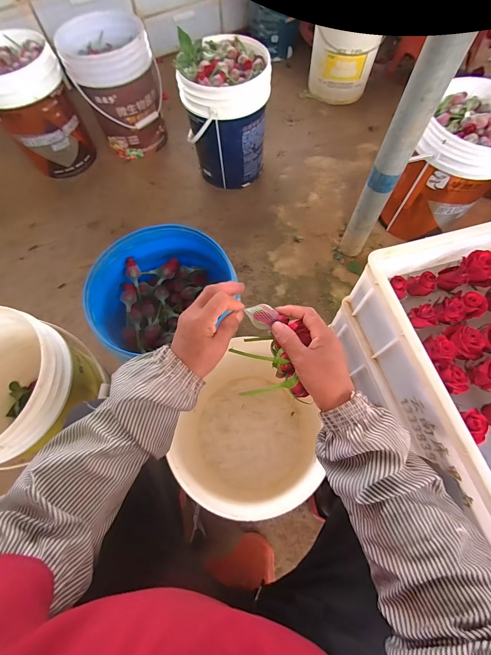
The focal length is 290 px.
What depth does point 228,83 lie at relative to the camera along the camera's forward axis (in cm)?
86.3

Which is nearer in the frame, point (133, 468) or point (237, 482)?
point (133, 468)

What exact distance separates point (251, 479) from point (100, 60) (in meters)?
1.381

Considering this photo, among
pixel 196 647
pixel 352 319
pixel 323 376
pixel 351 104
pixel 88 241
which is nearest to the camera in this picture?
pixel 196 647

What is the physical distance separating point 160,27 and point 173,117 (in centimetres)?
53.3

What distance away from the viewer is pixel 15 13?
3.839 ft

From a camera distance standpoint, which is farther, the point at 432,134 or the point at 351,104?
the point at 351,104

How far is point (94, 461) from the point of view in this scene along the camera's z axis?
309mm

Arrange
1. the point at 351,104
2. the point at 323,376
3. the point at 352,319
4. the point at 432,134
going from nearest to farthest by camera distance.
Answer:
the point at 323,376 → the point at 352,319 → the point at 432,134 → the point at 351,104

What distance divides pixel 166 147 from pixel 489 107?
3.778ft

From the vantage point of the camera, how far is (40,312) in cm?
99.5

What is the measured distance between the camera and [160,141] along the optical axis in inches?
50.33

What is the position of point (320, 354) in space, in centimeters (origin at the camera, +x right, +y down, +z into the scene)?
(8.5, 3.0, 33.0)

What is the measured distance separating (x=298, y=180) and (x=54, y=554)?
1281mm

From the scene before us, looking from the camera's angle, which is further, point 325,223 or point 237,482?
point 325,223

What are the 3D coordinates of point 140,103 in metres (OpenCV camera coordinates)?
(-0.395, -0.842, 1.097)

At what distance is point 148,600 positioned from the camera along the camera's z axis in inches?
10.07

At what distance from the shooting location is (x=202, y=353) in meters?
0.343

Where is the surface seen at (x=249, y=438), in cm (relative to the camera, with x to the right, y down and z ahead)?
(0.9, 27.0, 71.2)

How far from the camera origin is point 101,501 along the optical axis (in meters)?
0.316

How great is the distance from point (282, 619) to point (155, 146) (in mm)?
1523

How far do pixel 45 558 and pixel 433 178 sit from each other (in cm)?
111.3

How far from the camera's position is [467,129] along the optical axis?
776 mm
